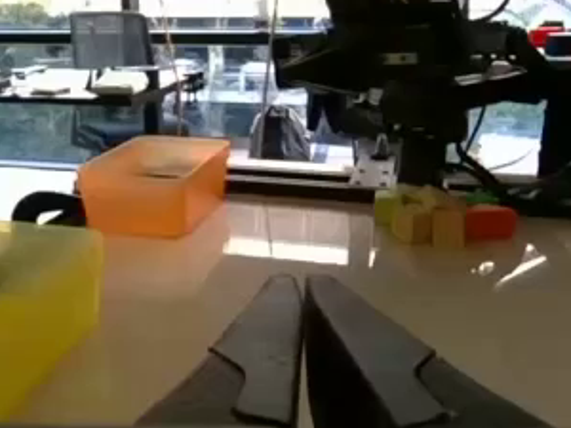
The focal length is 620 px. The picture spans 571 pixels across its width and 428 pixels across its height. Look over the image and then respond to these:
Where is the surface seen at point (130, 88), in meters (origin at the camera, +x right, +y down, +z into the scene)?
(-0.518, -0.418, 2.003)

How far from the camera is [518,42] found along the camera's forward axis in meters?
0.828

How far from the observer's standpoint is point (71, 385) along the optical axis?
0.393m

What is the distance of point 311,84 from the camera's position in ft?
1.890

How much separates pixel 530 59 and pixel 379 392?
0.874 m

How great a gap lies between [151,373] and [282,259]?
0.707 ft

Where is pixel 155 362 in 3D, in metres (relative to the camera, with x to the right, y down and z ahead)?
(-0.091, 0.102, 0.421)

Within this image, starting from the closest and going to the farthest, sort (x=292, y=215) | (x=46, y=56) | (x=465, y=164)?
(x=292, y=215), (x=465, y=164), (x=46, y=56)

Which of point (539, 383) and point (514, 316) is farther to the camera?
point (514, 316)

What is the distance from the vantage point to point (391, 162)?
84.8 centimetres

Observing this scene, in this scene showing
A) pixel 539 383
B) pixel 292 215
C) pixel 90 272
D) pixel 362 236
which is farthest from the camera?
pixel 292 215

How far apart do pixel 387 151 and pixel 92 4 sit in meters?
2.932

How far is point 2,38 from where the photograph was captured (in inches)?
133.40

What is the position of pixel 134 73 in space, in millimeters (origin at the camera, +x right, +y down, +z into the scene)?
(-573, -531, 2273)

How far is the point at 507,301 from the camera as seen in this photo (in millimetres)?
527

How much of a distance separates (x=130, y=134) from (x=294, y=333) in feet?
9.615

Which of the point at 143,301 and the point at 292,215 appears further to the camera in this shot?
the point at 292,215

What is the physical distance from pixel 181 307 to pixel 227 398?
444 millimetres

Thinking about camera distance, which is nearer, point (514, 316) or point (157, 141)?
point (514, 316)

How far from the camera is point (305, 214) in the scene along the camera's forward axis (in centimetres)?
72.0

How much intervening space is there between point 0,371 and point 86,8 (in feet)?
10.996

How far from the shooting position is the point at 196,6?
10.764 ft

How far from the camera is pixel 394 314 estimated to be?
0.499 metres
